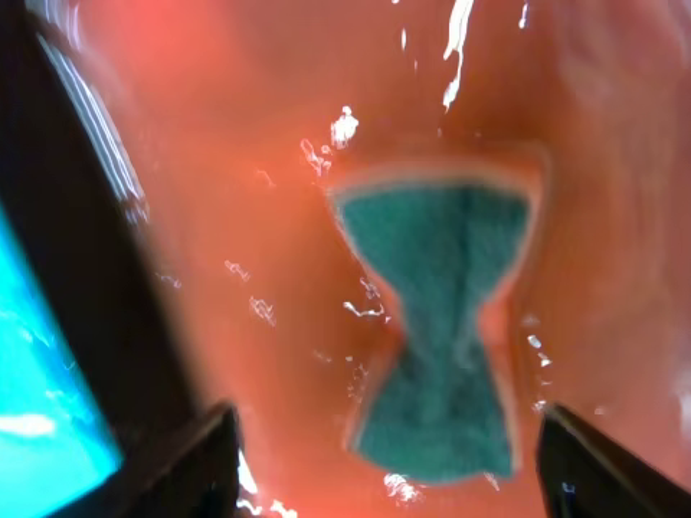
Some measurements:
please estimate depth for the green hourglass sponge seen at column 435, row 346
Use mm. about 124 mm
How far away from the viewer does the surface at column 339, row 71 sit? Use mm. about 128 mm
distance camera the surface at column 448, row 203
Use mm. about 109 mm
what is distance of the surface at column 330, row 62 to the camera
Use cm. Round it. about 13 cm
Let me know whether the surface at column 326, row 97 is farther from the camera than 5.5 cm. yes
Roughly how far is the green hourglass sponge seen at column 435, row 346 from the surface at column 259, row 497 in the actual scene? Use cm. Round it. about 11 cm
